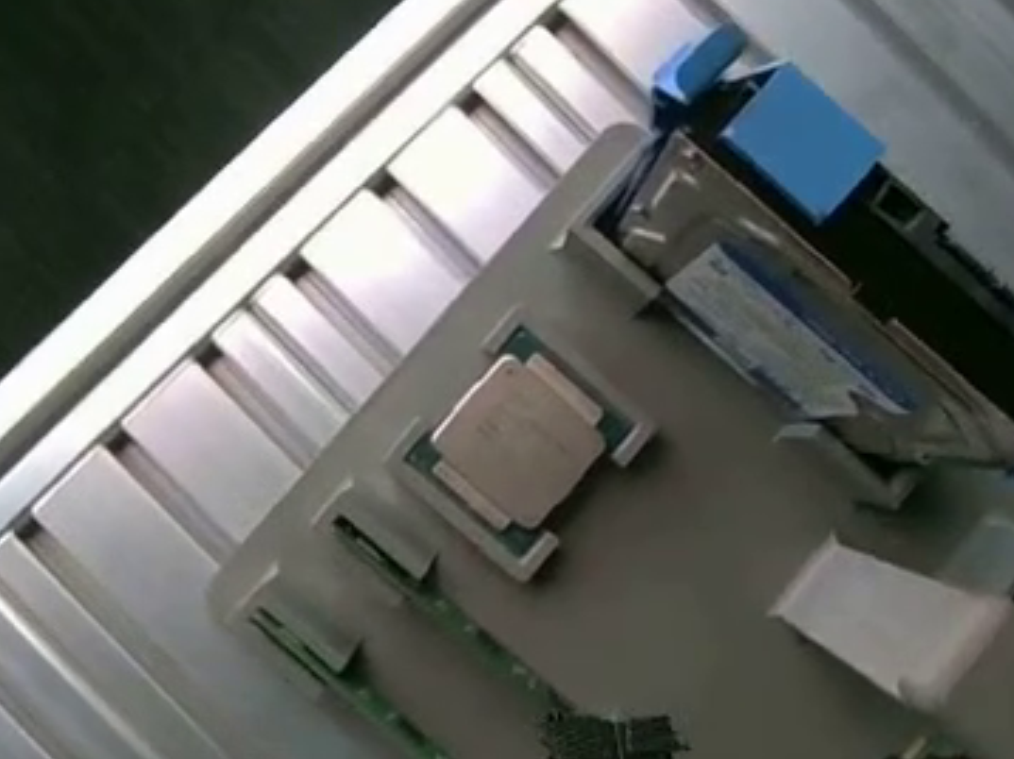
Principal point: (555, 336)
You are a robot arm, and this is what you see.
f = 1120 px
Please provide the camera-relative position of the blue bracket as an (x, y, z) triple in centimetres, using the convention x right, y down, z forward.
(4.6, -3.5, 21.1)
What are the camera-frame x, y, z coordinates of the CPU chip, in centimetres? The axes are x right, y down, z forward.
(-0.8, 3.2, 34.2)
